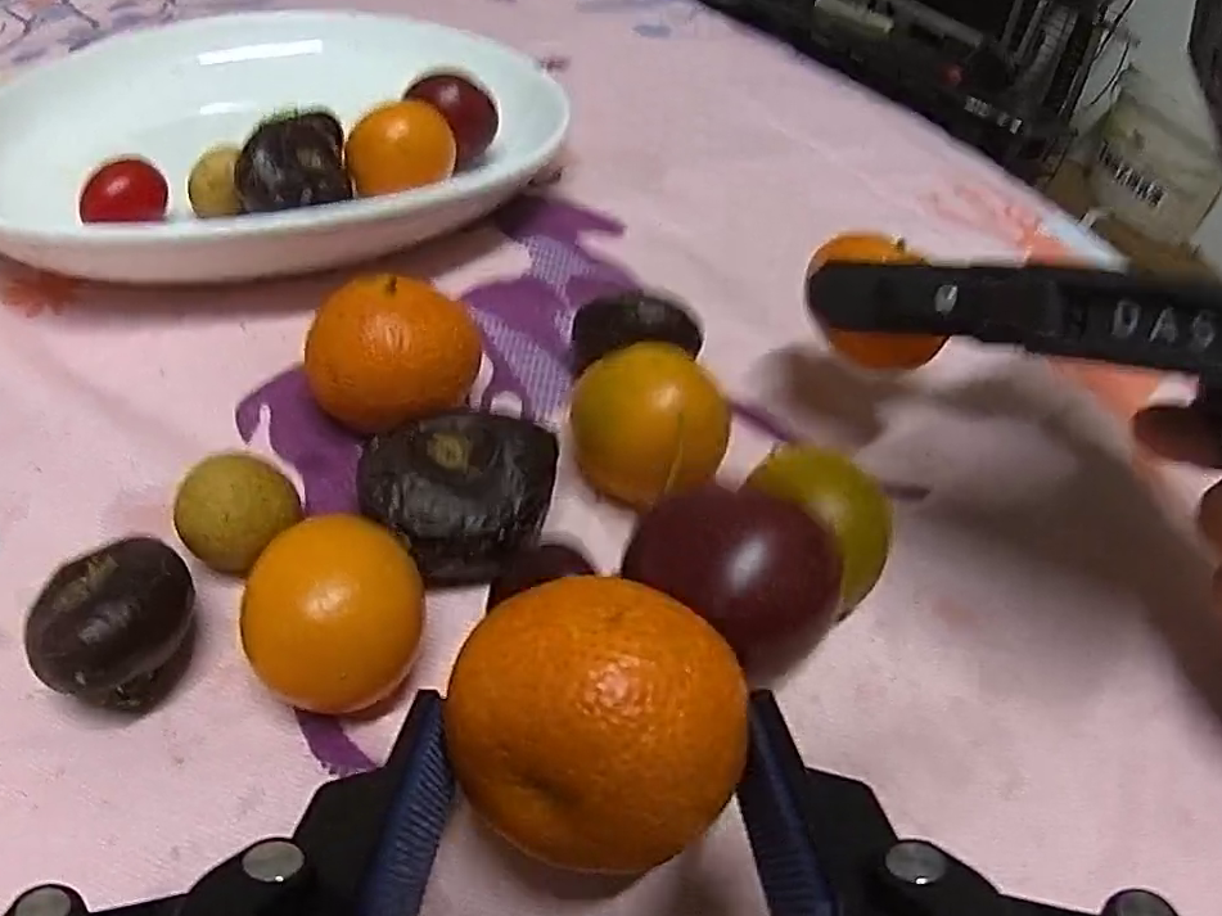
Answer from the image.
<question>To nest the small red fruit located at (121,190) onto the tangerine located at (591,695), which horizontal direction must the small red fruit located at (121,190) move as the camera sees it: left or right?</question>
<answer>right</answer>
<question>Which is horizontally closer to the image's left edge, the dark fruit located at (463,487) or the small red fruit located at (121,190)?</question>
<answer>the small red fruit</answer>
<question>Scanning this photo from top to bottom, which of the dark fruit located at (463,487) or the small red fruit located at (121,190) do you reach last?</question>
<answer>the dark fruit</answer>
